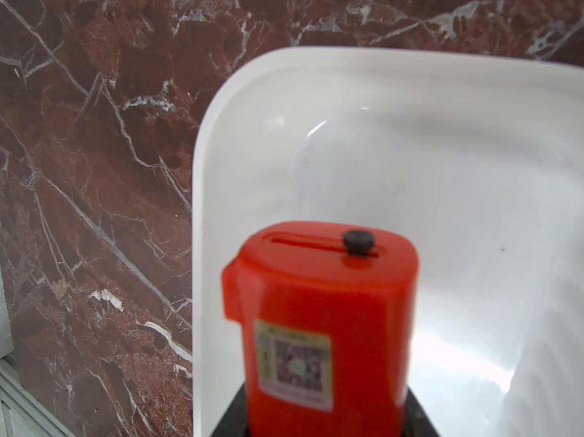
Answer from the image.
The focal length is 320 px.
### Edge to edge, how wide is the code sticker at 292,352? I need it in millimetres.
It measures about 14 mm.

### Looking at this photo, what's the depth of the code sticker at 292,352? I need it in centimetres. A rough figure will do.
Its depth is about 6 cm.

